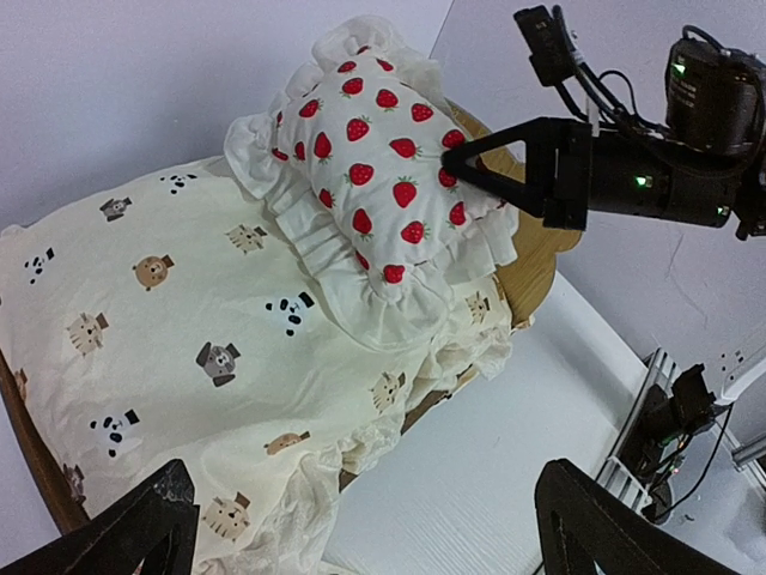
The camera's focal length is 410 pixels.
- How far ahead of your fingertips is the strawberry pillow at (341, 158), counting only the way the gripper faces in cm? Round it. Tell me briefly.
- About 23 centimetres.
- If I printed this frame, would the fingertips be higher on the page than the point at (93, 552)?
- Yes.
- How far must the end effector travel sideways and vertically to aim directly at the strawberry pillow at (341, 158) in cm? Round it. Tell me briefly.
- About 2 centimetres left and 5 centimetres up.
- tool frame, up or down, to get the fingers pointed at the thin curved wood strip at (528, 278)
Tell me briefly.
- The gripper should go down.
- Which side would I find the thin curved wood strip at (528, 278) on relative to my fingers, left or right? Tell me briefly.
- Right, that's it.
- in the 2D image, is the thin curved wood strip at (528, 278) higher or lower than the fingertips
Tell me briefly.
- The thin curved wood strip at (528, 278) is higher in the 2D image.
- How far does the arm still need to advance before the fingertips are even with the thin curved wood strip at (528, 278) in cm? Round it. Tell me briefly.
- 31 centimetres along the approach axis.
